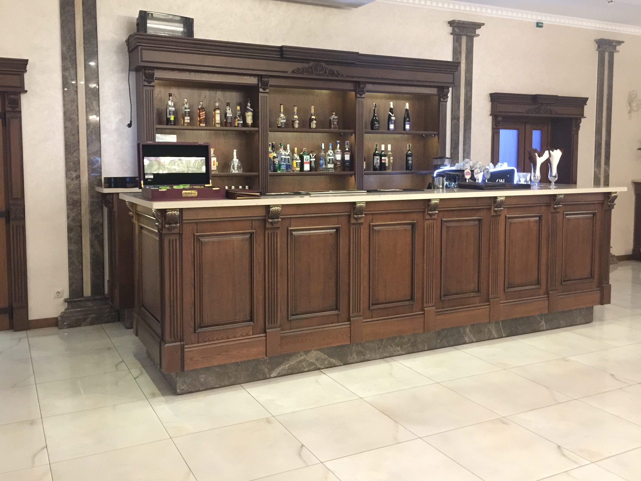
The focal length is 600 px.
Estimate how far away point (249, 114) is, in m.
5.853
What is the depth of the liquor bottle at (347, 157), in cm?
639.3
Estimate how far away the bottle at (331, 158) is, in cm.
630.1
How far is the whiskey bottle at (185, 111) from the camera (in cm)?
558.6
